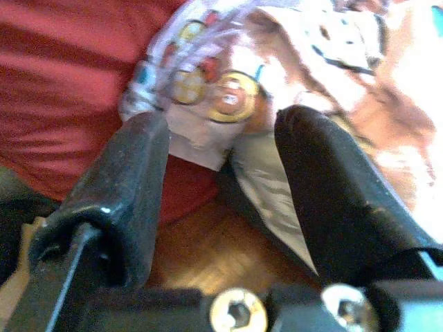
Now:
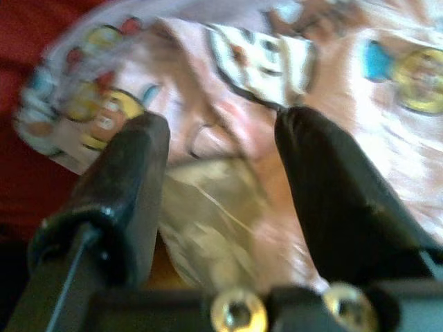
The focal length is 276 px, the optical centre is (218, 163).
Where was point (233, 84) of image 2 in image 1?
[325, 56]
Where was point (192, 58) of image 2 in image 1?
[290, 38]
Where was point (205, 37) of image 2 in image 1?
[298, 20]
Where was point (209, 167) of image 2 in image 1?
hidden
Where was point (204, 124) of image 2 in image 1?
[305, 91]
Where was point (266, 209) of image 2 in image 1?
[371, 149]
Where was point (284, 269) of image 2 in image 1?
[410, 183]
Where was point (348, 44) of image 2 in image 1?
[411, 11]
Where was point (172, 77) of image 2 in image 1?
[275, 56]
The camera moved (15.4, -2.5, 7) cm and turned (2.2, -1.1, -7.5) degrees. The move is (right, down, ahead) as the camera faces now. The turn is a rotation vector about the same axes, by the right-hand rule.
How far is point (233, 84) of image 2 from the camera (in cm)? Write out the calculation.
In image 1: (325, 56)
Lens distortion: small
Corrected for the turn = (325, 56) rotated by (-2.2, 1.1, 7.5) degrees = (342, 82)
Shift in x = 342 - 233 = 109 px
Pixels from centre = 342 - 218 = 124 px
Depth = (focal length * move right - pixels from centre * move ahead) / shift = (276 * 15.4 - 124 * 7) / 109 = (4250.4 - 868) / 109 = 3382.4 / 109 = 31.0 cm
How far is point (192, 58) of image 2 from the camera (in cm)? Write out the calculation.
In image 1: (290, 38)
Lens distortion: small
Corrected for the turn = (290, 38) rotated by (-2.2, 1.1, 7.5) degrees = (309, 60)
Shift in x = 309 - 192 = 117 px
Pixels from centre = 309 - 218 = 91 px
Depth = (focal length * move right - pixels from centre * move ahead) / shift = (276 * 15.4 - 91 * 7) / 117 = (4250.4 - 637) / 117 = 3613.4 / 117 = 30.9 cm
